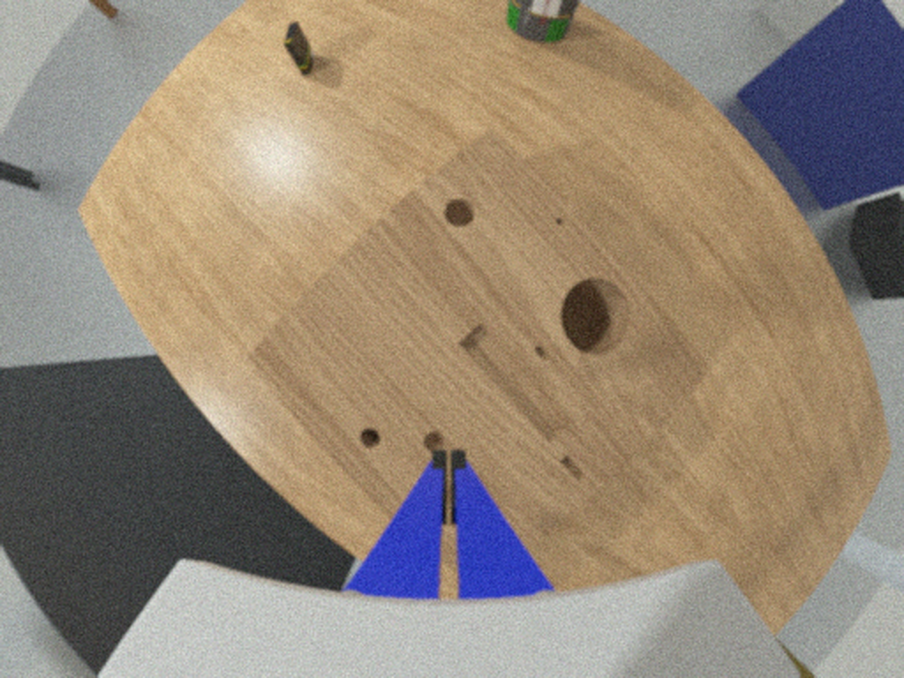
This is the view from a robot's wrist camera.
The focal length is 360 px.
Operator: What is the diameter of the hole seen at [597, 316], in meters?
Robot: 0.045 m
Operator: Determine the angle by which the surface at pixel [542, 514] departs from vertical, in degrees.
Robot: 90 deg
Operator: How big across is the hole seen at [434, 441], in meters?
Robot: 0.012 m
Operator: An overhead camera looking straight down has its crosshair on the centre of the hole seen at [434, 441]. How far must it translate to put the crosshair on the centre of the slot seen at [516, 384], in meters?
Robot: 0.056 m
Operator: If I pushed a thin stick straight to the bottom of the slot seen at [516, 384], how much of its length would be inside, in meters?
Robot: 0.006 m
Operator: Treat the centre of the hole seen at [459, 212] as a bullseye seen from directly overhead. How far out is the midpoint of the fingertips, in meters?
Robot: 0.118 m
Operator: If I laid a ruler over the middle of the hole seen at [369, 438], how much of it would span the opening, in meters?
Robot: 0.012 m
